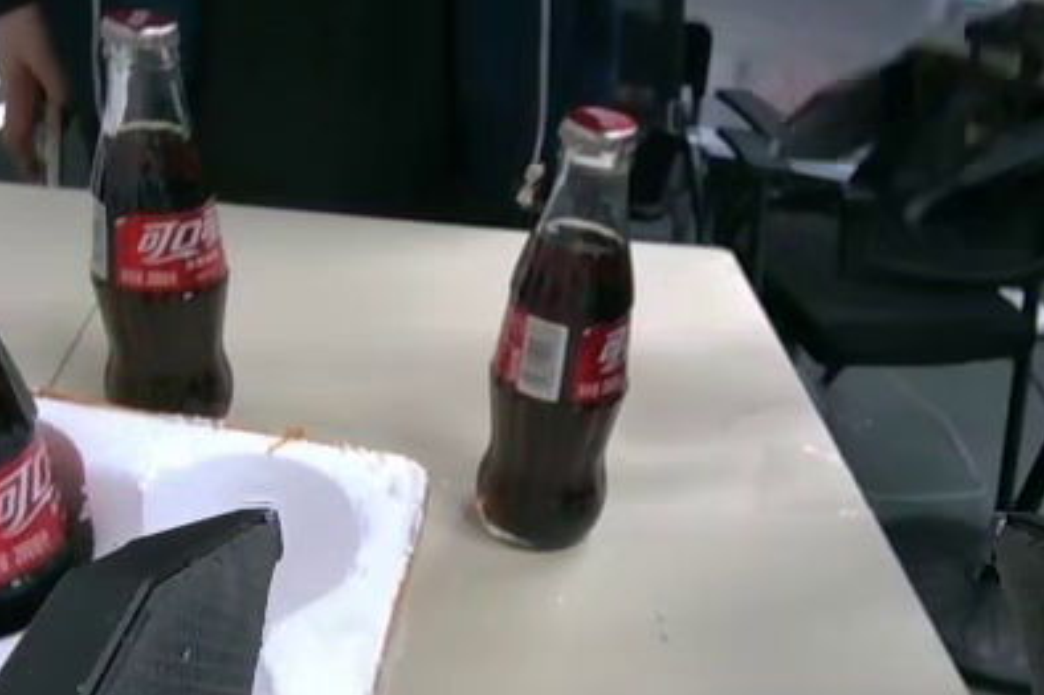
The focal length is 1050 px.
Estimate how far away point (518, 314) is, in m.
0.404
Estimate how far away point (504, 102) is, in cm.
76.0
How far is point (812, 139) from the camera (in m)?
0.386
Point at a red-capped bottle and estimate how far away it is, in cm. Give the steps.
Location: (560, 356)
Opposite edges: (527, 544), (609, 112)
Span in the image = √((609 − 527)² + (544 − 112)²) = 440 px
Physical span ≈ 17.6 cm
Distance from the camera = focal length × physical span / span in the image = 1050 × 17.6 / 440 = 42.0 cm
